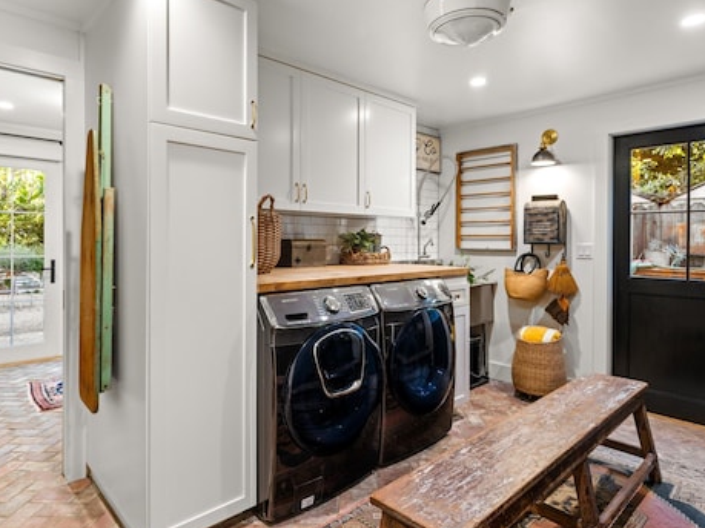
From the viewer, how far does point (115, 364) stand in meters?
2.09

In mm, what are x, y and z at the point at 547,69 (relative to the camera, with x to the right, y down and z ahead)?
(1241, -1232, 3110)

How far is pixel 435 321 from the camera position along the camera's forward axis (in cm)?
283

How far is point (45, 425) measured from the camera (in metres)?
3.13

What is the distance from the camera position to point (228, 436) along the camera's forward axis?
201cm

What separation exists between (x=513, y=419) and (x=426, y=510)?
79 cm

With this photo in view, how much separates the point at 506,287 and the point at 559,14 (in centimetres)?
218

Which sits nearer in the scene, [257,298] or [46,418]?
[257,298]

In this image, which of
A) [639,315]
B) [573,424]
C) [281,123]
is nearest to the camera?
[573,424]

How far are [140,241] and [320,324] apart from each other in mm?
834

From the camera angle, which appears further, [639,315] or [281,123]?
[639,315]

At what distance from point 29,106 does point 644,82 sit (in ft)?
15.4

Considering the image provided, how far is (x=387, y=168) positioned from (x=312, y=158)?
709 millimetres

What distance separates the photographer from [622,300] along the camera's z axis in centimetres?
362

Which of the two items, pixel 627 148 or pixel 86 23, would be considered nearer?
pixel 86 23

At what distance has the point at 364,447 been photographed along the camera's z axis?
2417 mm

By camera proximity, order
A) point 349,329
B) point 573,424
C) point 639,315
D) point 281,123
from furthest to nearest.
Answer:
point 639,315 → point 281,123 → point 349,329 → point 573,424

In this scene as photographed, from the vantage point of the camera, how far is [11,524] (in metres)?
2.03

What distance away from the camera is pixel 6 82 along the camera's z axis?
135 inches

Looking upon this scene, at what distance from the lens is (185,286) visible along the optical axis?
1.87 metres

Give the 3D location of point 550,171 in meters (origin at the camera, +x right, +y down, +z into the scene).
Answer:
(1.61, -0.75, 3.94)

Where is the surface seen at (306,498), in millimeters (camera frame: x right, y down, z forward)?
(-213, 1081, 2151)

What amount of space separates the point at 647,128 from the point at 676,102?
0.72 ft
